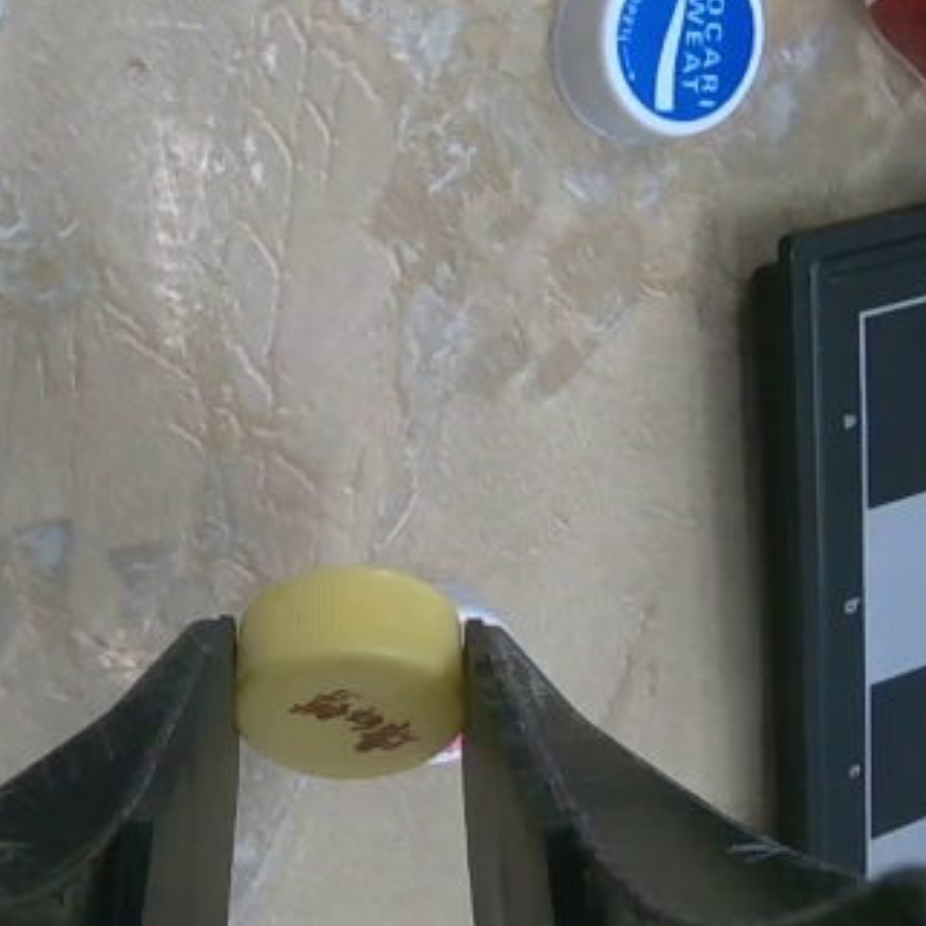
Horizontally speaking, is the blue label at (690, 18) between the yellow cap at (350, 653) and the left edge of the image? no
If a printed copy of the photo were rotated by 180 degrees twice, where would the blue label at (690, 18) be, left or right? right
